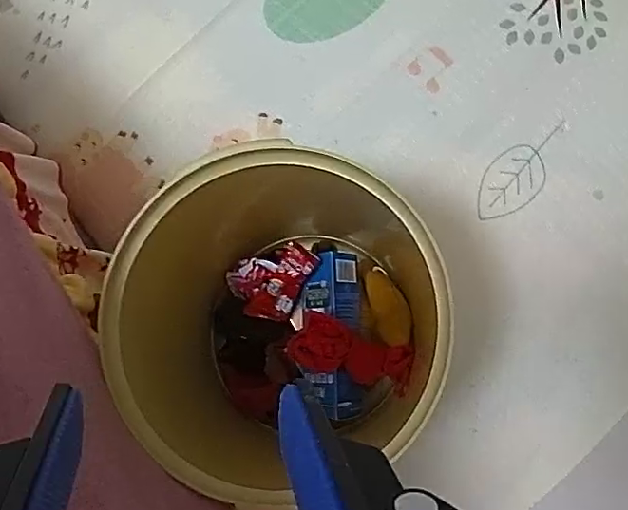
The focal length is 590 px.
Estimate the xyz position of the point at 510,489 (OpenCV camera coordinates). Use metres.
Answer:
(0.244, 0.269, 0.623)

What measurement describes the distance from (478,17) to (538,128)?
0.546ft

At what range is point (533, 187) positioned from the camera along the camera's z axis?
671 millimetres

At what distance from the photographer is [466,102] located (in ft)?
2.290

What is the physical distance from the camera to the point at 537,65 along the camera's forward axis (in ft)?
2.263

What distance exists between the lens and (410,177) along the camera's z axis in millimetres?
694

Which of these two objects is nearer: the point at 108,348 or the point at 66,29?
the point at 108,348

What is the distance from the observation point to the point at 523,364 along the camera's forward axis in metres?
0.644

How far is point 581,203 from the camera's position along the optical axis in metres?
0.658

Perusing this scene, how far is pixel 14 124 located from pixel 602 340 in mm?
857

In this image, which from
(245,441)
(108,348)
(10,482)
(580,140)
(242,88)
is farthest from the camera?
(242,88)

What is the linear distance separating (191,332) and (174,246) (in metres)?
0.135

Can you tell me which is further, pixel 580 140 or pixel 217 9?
pixel 217 9

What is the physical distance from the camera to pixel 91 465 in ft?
0.995

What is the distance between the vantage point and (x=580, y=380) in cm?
63.0

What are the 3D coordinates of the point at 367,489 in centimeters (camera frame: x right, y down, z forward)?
(1.0, 3.8, 9.0)

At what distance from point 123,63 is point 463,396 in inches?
24.91

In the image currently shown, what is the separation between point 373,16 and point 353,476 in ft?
2.400

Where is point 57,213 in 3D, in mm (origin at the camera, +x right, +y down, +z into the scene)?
(-288, -48, 614)

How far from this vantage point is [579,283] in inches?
25.47

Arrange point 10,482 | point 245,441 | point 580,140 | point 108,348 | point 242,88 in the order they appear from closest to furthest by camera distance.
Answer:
point 10,482
point 108,348
point 245,441
point 580,140
point 242,88

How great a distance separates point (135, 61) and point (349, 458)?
30.78 inches

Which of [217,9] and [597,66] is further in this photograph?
[217,9]
